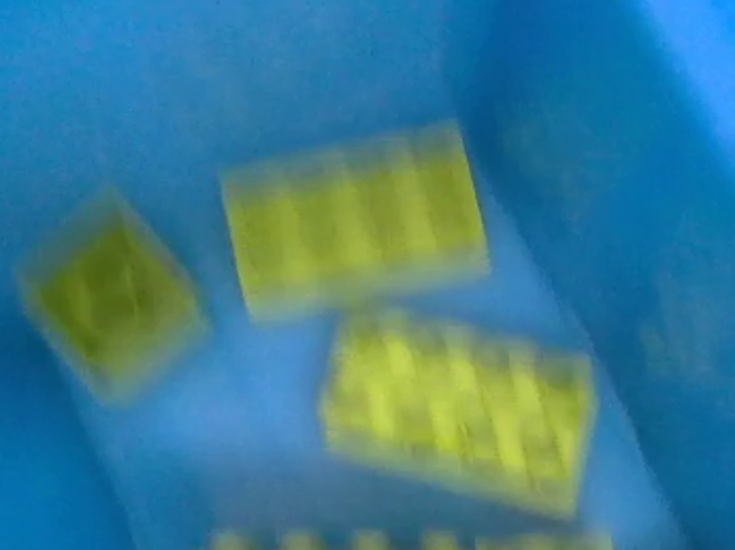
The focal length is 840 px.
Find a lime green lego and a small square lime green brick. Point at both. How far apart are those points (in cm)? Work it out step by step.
Lime green lego: pixel (380, 214), depth ≈ 21.7 cm
Small square lime green brick: pixel (109, 297), depth ≈ 21.1 cm
Difference across the image ≈ 7.2 cm
Depth difference = 21.7 - 21.1 = 0.6 cm
Total distance = √(difference across the image² + depth difference²) = √(7.2² + 0.6²) = 7.2 cm
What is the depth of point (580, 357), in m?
0.21
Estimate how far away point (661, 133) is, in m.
0.13
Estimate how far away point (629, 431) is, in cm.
21.2
